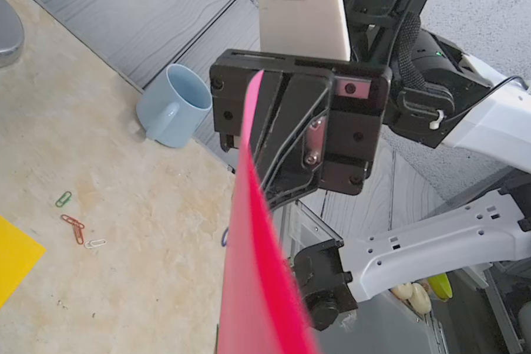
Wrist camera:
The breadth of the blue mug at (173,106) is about 9.4 cm.
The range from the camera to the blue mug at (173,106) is 57.9 cm.
